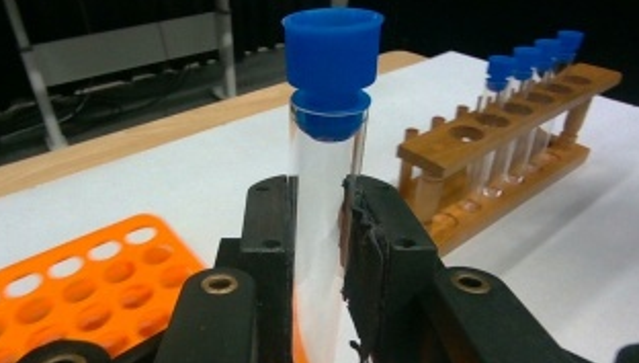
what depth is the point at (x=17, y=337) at 19.4 cm
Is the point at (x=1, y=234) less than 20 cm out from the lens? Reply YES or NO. NO
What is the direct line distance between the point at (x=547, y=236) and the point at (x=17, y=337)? 35.2 cm
